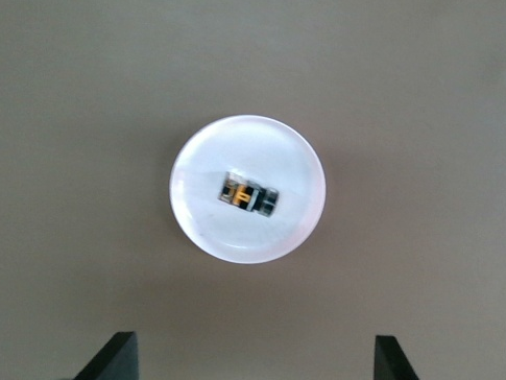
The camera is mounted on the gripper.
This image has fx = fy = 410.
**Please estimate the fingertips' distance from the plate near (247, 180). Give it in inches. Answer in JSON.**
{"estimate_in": 13.6}

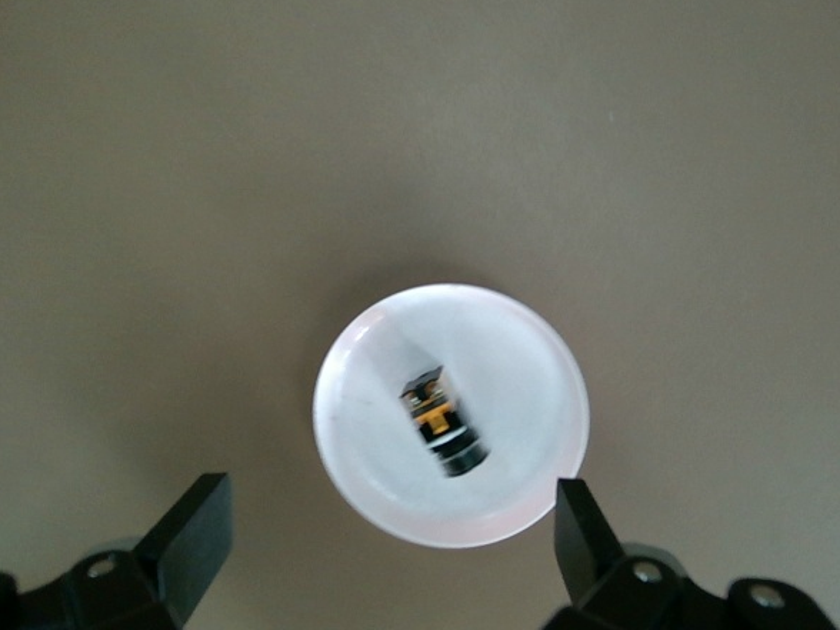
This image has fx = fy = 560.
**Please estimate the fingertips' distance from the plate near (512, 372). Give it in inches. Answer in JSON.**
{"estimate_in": 8.8}

